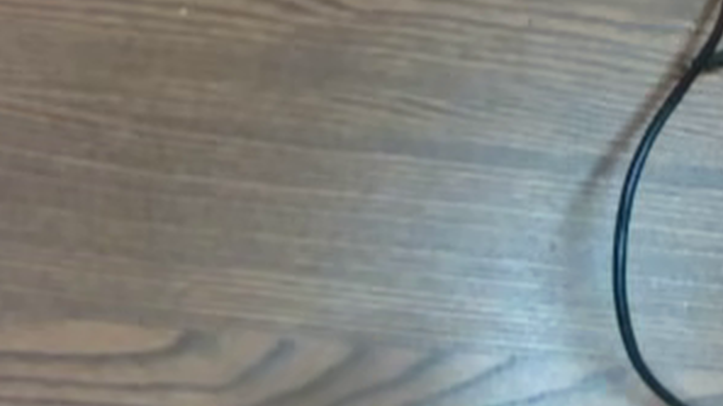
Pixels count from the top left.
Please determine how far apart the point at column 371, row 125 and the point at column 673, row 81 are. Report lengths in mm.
139 mm.
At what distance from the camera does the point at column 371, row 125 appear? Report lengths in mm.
354 mm.
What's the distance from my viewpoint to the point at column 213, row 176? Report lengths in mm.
355 mm.
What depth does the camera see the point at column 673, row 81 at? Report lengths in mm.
346 mm.
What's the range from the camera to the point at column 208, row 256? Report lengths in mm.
347 mm.
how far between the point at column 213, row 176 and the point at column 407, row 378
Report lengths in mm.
119 mm.
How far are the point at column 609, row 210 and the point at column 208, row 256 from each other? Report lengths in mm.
171 mm.
